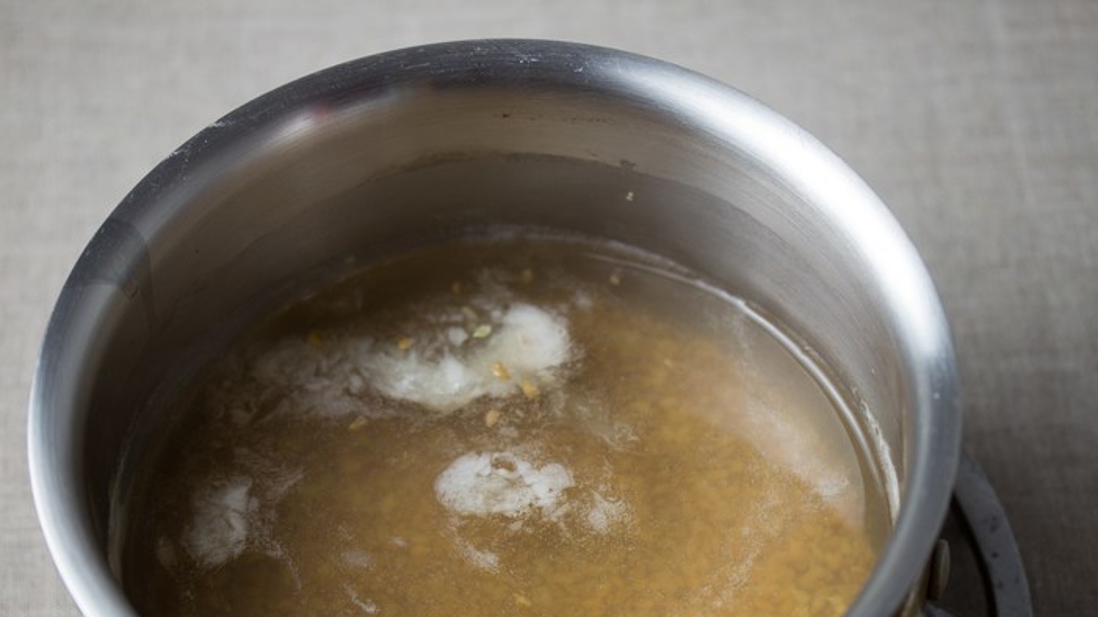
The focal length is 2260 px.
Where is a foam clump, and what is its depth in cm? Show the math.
Position in the image: (409, 365)
Edge pixels: (234, 396), (572, 346)
Span in pixels = sqrt((572 - 234)**2 + (396 - 346)**2) = 342 px
Actual span ~ 7.3 cm
Depth = focal length * actual span / span in pixels = 2260 * 7.3 / 342 = 48.2 cm
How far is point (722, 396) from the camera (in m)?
0.48
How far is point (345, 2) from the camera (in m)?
0.58
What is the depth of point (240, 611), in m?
0.44
